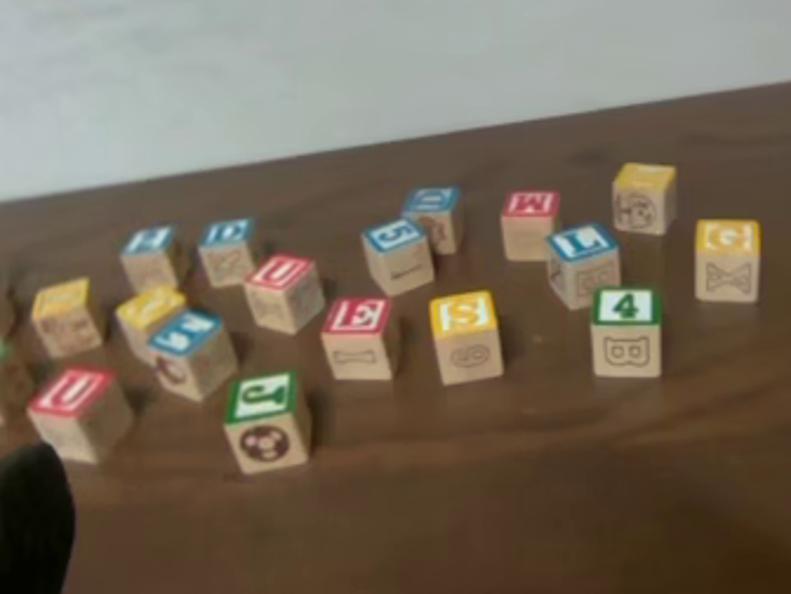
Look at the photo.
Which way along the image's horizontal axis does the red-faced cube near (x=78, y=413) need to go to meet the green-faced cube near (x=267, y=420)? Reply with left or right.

Right.

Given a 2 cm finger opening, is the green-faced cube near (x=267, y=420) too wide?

Yes.

